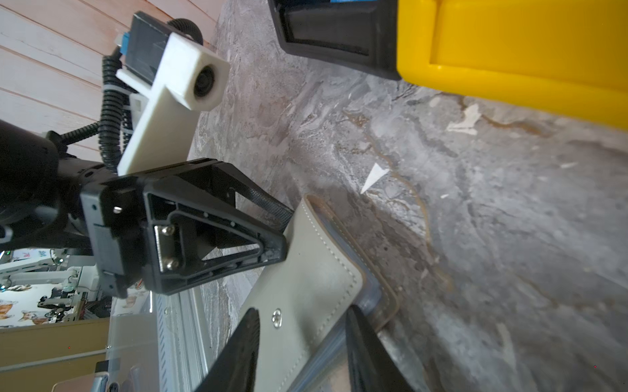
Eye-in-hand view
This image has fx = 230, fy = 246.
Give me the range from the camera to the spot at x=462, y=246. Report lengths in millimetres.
98 mm.
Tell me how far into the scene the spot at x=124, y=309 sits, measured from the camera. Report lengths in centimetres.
55.0 cm.
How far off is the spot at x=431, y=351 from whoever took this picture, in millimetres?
98 mm.
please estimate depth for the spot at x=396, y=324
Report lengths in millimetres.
109 mm.
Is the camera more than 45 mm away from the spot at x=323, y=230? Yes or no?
Yes.
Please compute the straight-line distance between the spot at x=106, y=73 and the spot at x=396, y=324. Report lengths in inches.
8.1 in.
